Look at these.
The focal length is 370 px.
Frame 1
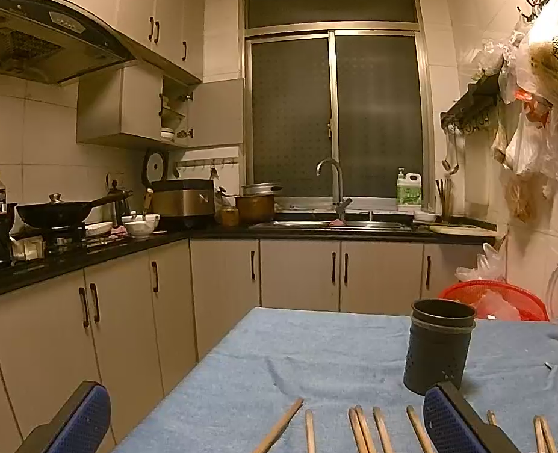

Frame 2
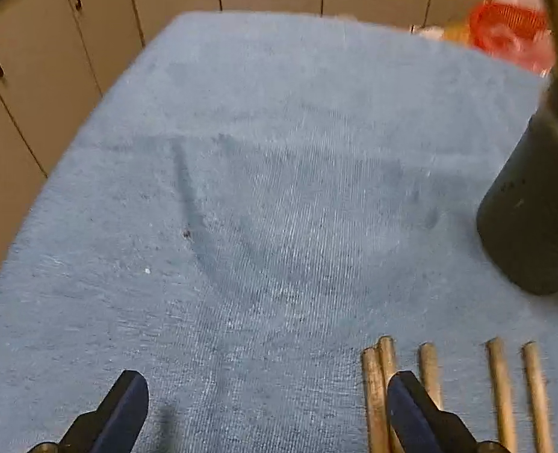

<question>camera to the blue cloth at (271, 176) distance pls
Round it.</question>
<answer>0.2 m.</answer>
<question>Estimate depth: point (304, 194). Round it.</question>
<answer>0.2 m.</answer>
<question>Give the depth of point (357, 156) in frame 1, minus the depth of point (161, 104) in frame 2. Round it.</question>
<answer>2.0 m.</answer>
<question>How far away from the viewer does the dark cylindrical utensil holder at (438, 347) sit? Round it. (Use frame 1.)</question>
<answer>0.4 m.</answer>
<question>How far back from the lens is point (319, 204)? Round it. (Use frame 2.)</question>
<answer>0.2 m.</answer>
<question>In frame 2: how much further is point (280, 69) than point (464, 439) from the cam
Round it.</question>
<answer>0.2 m.</answer>
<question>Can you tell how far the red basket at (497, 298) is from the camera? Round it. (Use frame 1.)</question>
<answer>0.9 m.</answer>
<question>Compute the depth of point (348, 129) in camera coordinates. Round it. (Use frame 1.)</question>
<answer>2.2 m.</answer>
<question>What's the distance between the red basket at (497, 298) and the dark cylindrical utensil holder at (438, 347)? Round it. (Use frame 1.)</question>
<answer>0.6 m.</answer>
